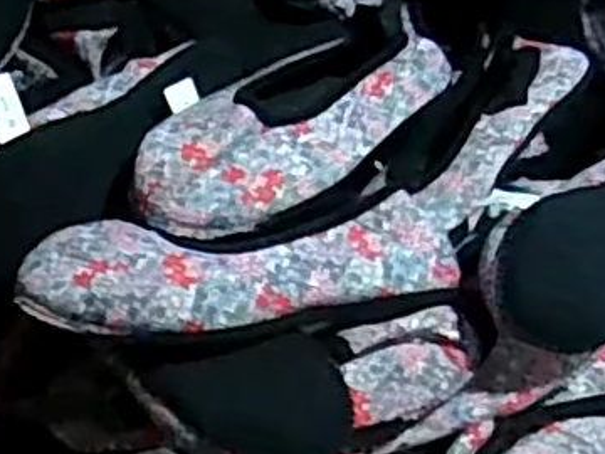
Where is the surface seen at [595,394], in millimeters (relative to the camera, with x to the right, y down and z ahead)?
(187, 108, 662)

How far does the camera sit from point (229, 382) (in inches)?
22.21

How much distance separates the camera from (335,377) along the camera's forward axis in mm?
568

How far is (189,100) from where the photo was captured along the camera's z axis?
0.646m

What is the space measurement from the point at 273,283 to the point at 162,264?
0.203 feet

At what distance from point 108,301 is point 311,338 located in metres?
0.120

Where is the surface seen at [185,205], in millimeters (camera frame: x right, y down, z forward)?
(-67, -11, 577)

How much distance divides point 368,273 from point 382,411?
0.082m

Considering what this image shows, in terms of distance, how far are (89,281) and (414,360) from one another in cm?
20.2

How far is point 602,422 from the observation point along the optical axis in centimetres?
66.7

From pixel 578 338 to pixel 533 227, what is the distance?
0.071 m

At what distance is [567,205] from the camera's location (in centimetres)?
63.9

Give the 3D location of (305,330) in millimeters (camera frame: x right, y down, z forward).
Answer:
(1, 61, 591)

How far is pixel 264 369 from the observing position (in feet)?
1.862

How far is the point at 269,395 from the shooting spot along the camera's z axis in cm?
56.0

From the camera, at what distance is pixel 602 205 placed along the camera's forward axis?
2.132ft

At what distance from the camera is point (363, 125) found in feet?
2.140
